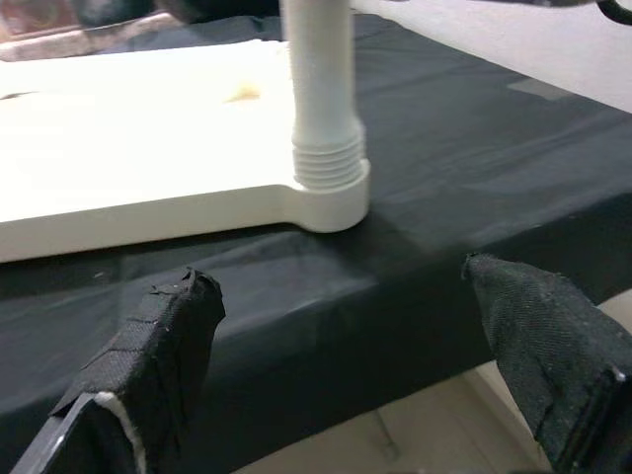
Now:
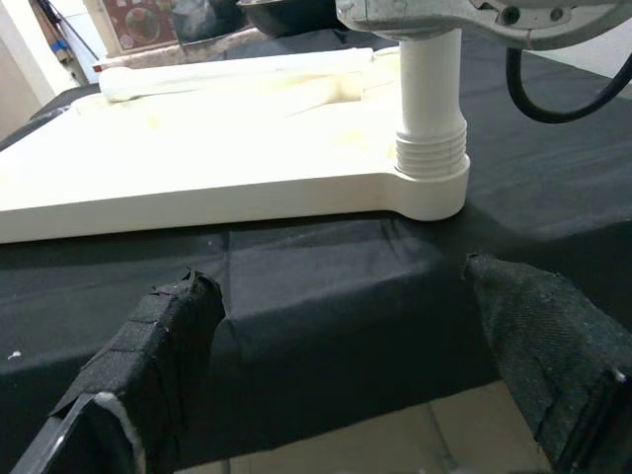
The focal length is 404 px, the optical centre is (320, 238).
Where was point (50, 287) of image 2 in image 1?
out of view
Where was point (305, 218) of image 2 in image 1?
[203, 231]
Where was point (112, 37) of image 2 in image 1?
out of view
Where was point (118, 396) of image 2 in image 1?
on the gripper
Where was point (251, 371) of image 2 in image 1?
hidden
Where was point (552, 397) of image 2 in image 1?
on the gripper
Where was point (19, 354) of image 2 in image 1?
out of view
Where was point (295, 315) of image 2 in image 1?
hidden
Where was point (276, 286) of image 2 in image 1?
hidden
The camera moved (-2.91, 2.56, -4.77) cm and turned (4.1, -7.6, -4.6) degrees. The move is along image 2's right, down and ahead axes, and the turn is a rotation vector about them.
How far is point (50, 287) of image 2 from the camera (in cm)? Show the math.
Match in image 1: out of view, so can't triangulate
Estimated depth ~ 30.0 cm
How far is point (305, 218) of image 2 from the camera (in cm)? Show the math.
Match in image 1: (203, 231)
Lens distortion: small
Without the rotation = (203, 231) rotated by (-4.1, 7.6, 4.6) degrees = (259, 253)
Shift in x = 259 - 305 = -46 px
Pixels from centre = 259 - 320 = -61 px
Depth = (focal length * move right - pixels from centre * move ahead) / shift = (404 * (-2.91) - (-61) * (-4.77)) / (-46) = (-1175.64 - 290.97) / (-46) = -1466.61 / (-46) = 31.9 cm
